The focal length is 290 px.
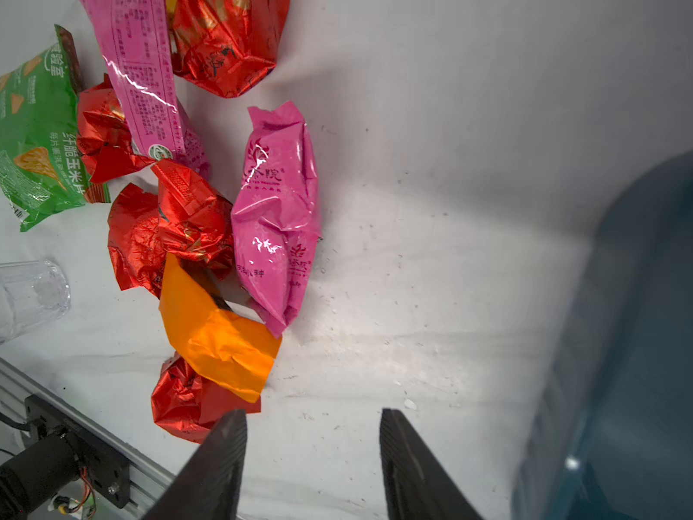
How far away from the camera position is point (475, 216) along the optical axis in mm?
169

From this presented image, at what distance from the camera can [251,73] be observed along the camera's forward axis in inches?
6.64

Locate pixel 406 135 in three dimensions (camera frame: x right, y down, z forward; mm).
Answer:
(32, -66, 170)

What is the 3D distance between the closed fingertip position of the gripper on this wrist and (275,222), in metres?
0.09

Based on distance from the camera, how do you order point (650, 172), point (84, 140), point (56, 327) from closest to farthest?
point (650, 172) < point (84, 140) < point (56, 327)

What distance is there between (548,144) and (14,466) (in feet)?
1.83

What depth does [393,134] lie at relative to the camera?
17.2 cm

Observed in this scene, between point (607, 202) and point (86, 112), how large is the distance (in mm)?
315

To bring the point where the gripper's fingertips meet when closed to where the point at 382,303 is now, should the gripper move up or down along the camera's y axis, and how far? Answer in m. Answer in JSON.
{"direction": "up", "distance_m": 0.024}

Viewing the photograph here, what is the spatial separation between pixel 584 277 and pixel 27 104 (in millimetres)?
401

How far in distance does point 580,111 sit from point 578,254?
6.3 cm

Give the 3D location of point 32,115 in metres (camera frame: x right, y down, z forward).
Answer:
(-0.255, -0.109, 0.208)

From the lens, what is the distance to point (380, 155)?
0.18 m

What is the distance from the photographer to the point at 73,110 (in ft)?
0.72

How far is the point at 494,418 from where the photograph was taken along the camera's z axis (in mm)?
186

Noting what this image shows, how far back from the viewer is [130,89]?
0.501 feet

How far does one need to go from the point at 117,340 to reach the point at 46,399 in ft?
0.67

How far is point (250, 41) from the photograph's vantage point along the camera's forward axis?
155mm

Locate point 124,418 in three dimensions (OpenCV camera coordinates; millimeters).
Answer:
(-254, 169, 305)

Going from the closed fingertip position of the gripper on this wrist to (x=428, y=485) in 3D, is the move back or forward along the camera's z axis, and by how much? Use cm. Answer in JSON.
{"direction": "back", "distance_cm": 2.8}

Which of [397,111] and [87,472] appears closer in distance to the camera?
[397,111]

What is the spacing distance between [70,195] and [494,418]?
0.37 metres

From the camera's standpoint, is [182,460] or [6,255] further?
[6,255]

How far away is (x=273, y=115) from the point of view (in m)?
0.14

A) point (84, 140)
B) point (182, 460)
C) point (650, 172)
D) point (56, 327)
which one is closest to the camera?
point (650, 172)

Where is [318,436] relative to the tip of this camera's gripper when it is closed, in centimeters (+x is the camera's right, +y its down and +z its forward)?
(-1.3, 7.8, 13.3)
